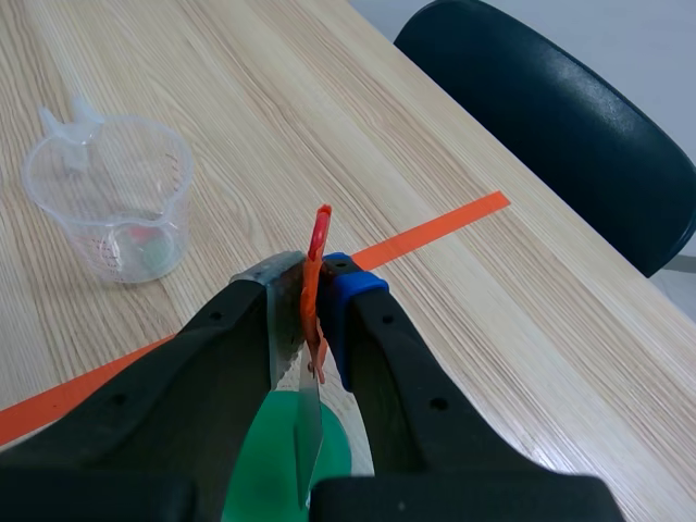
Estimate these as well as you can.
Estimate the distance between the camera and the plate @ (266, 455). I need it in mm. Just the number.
240
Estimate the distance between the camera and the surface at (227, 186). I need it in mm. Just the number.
383
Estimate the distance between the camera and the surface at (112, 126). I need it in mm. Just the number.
286
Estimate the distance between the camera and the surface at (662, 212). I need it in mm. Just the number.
419
